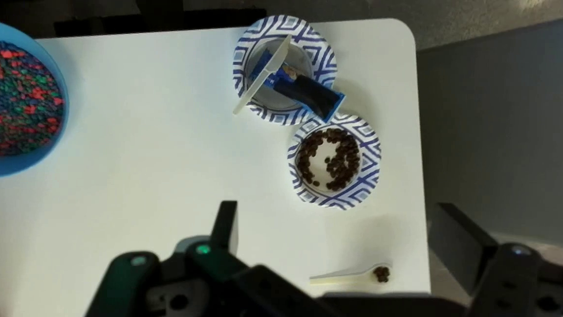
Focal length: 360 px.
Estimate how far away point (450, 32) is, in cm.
133.6
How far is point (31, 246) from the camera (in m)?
0.486
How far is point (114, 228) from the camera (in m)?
0.501
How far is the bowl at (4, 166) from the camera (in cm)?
41.8
